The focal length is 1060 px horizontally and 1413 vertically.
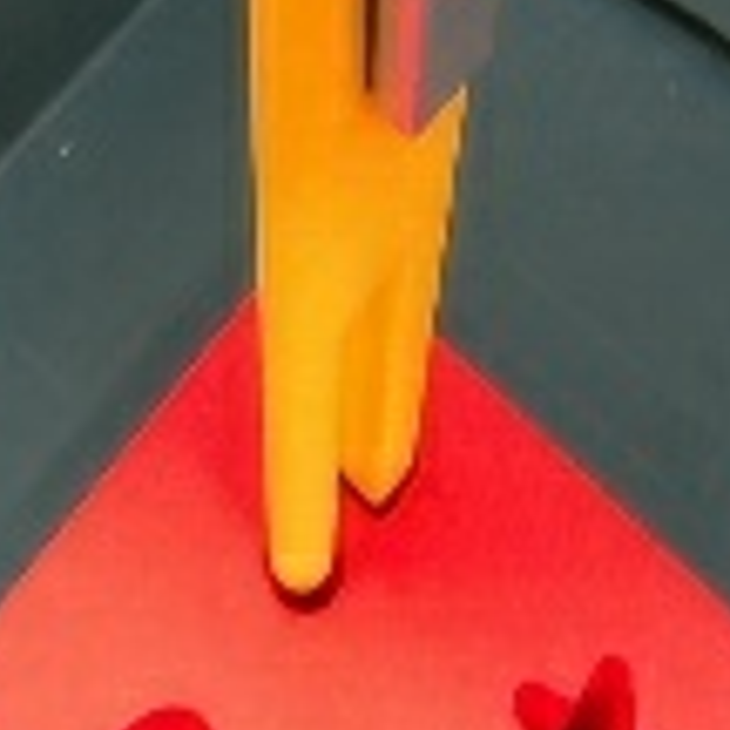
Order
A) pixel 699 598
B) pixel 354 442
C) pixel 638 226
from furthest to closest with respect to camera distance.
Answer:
pixel 638 226, pixel 699 598, pixel 354 442

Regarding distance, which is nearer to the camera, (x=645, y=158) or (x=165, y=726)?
(x=165, y=726)

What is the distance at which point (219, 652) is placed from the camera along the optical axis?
0.23 meters

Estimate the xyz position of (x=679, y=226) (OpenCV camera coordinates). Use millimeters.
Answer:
(101, -34, 343)

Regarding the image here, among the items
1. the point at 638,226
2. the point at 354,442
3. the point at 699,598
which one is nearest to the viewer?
the point at 354,442

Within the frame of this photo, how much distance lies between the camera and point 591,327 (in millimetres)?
327

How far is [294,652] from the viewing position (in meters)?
0.23

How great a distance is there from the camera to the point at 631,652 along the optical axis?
9.36 inches

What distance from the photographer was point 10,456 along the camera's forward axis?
0.993 feet

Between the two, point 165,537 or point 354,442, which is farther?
point 165,537

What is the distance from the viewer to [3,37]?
1.077ft

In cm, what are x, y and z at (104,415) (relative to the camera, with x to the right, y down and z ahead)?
(-7.6, 1.1, 30.9)

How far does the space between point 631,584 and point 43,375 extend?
0.17 meters

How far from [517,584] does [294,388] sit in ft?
0.27

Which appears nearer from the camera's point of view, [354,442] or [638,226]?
[354,442]

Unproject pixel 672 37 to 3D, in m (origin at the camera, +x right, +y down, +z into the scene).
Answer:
(0.109, -0.088, 0.374)

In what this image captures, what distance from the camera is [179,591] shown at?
0.24m

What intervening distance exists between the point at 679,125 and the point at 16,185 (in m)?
0.22

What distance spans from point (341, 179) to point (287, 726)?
0.11 metres

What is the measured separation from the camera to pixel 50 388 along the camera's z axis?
1.022 feet

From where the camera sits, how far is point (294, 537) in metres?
0.22

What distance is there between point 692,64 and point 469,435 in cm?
17.1

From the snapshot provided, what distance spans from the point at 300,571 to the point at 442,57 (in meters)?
0.11
